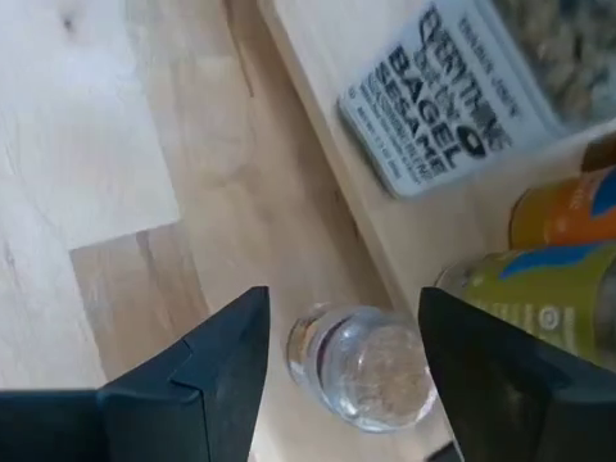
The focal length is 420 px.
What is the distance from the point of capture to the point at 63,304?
154 millimetres

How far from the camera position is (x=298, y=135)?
7.43 inches

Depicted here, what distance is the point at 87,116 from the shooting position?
164mm

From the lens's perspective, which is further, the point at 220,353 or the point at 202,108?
the point at 202,108

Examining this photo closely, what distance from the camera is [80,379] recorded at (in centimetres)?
15.2

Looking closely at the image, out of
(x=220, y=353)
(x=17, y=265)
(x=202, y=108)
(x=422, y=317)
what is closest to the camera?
(x=220, y=353)

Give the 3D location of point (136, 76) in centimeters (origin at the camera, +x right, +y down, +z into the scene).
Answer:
(-7.1, -6.4, 17.1)

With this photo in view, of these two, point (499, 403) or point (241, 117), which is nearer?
point (499, 403)

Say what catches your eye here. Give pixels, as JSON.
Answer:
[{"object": "small clear jar", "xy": [358, 366]}]

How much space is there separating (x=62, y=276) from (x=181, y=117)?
0.078 metres

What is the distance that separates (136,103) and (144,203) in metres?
0.042

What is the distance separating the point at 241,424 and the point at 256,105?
0.141 meters

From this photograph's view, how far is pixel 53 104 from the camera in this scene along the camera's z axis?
6.32 inches

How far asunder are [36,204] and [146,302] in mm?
55

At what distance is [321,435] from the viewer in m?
0.176

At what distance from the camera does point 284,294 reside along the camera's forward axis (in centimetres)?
17.8

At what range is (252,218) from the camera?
178 millimetres

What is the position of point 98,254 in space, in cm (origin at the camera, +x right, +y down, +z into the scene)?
(-8.1, 0.9, 15.9)
